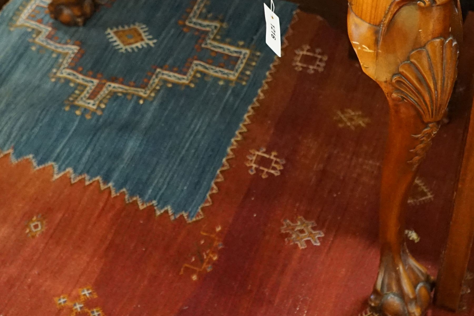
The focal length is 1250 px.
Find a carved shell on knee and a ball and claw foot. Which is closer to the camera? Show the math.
Carved shell on knee: pixel (428, 88), depth ≈ 146.0 cm
Ball and claw foot: pixel (402, 290), depth ≈ 173.3 cm
Compare the depths: 146.0 < 173.3
Closer: carved shell on knee
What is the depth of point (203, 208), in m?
1.94
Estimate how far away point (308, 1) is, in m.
2.20
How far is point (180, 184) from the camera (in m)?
1.98
